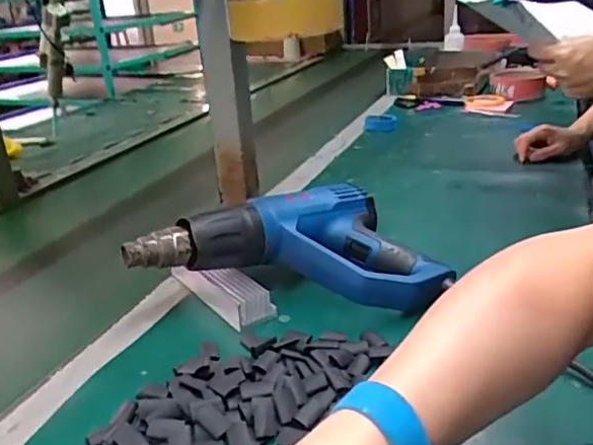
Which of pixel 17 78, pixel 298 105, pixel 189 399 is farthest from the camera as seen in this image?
pixel 17 78

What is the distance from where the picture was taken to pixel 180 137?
51.83 inches

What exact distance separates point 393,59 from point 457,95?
22.2 centimetres

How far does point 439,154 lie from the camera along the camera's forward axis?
103.2 centimetres

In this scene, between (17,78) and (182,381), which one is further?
(17,78)

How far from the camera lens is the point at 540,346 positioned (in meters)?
0.297

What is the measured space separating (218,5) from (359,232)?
0.298m

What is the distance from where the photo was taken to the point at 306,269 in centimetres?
58.4

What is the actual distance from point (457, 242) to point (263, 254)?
11.60 inches

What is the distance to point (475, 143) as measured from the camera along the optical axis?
105.8 centimetres

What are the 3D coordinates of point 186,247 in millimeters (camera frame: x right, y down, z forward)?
(-106, 24, 558)

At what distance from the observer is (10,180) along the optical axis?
95.8 cm

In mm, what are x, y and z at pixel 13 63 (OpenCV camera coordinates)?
(-1096, -617, 2242)

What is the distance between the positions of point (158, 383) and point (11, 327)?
0.315 meters

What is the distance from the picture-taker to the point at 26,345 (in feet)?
2.275

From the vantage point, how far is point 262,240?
584 mm

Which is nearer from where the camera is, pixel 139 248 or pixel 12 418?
pixel 12 418

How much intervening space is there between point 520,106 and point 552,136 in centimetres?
38.9

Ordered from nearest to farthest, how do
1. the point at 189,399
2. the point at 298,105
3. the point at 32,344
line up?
the point at 189,399 → the point at 32,344 → the point at 298,105

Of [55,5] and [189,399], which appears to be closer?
[189,399]

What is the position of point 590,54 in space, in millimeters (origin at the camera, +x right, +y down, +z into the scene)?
(309, -177, 617)

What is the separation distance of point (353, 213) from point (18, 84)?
2077 mm

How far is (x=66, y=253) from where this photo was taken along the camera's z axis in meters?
0.774
